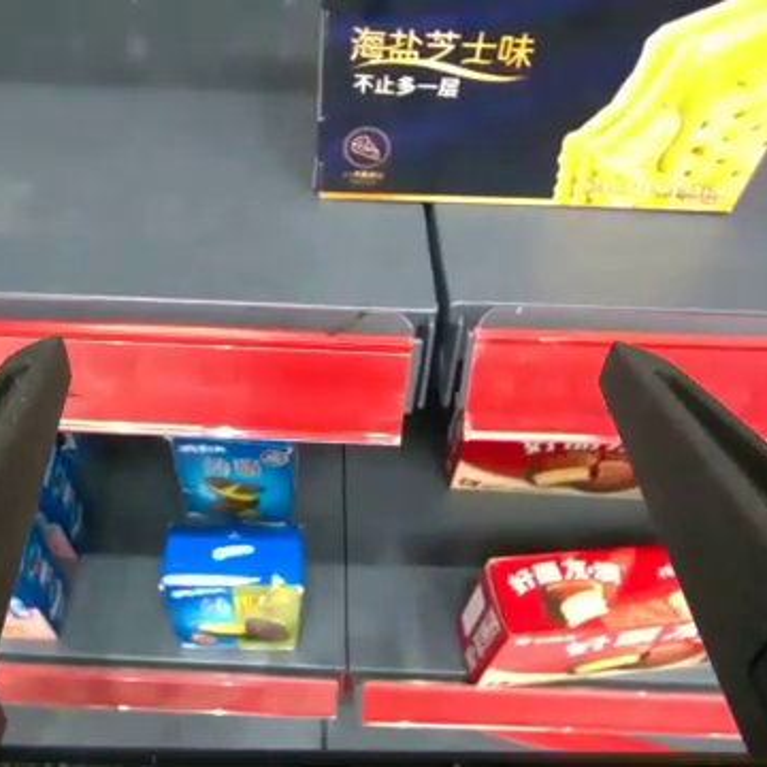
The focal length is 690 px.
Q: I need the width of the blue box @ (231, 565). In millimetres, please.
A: 96 millimetres.
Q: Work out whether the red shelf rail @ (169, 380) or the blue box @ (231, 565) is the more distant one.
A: The blue box.
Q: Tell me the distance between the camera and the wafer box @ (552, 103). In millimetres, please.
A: 238 millimetres.
